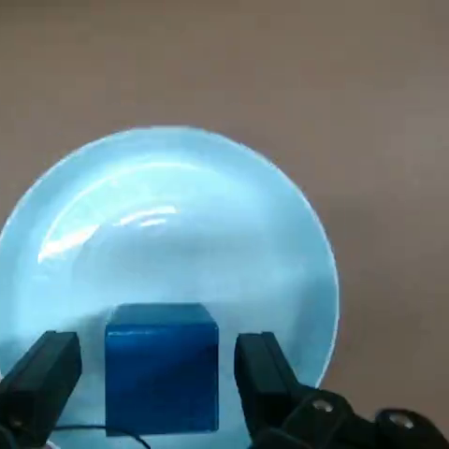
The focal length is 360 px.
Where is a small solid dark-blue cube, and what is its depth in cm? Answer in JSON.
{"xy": [163, 369], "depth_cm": 15.5}
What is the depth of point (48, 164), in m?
0.203
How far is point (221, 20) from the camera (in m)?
0.215
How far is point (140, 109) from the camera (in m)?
0.209
